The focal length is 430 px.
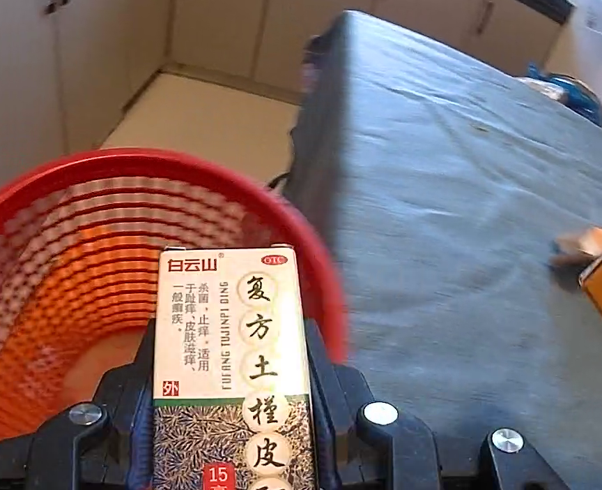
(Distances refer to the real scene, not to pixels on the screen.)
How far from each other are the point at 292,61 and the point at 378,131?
4.343ft

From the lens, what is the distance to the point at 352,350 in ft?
0.663

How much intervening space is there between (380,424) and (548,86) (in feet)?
3.669

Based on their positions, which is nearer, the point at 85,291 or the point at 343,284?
the point at 343,284

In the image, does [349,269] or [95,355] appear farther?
[95,355]

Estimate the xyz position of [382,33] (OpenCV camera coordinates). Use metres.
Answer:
(0.118, -0.278, 0.517)

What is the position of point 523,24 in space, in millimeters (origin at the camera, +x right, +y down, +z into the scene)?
(849, -771, 1260)

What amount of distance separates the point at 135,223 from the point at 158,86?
1.464 meters

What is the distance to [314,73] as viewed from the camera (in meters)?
0.654

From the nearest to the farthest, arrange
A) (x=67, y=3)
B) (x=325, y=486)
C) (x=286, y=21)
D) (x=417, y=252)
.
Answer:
(x=325, y=486)
(x=417, y=252)
(x=67, y=3)
(x=286, y=21)

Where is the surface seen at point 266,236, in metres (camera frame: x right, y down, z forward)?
(-0.020, -0.005, 0.246)

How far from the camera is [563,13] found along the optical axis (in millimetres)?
1193

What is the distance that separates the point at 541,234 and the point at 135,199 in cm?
31.9

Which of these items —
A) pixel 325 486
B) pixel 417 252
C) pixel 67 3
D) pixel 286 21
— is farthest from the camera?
pixel 286 21

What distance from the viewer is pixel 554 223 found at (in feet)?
1.125

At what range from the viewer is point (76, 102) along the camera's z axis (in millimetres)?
960

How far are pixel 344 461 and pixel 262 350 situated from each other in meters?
0.032

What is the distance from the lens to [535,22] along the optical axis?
124.6cm

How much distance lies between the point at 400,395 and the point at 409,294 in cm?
6.2

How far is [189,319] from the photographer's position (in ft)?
0.316

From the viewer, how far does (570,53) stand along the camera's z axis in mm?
1182

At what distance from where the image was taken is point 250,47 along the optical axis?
4.896ft

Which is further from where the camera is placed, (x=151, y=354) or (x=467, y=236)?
(x=467, y=236)
